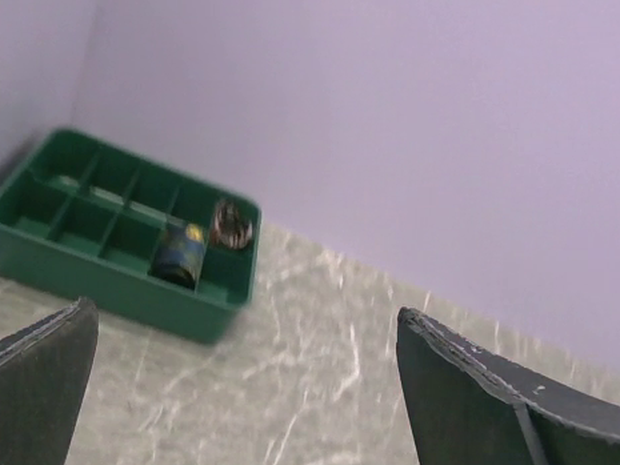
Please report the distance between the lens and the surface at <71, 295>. 58 centimetres.
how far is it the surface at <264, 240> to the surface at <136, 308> 31 centimetres.
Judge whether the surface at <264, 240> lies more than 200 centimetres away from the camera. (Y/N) N.
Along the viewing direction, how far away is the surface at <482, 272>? 95 centimetres.
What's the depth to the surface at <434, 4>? 71 centimetres.
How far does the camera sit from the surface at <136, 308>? 59 centimetres.
